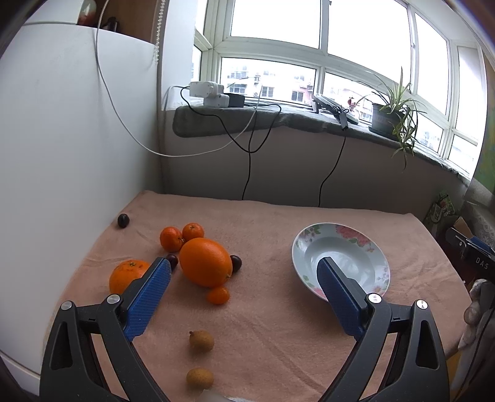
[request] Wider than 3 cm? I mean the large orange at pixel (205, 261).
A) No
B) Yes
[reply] B
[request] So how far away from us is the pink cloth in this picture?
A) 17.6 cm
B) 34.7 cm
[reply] A
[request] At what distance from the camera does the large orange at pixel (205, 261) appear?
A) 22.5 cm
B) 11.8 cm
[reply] A
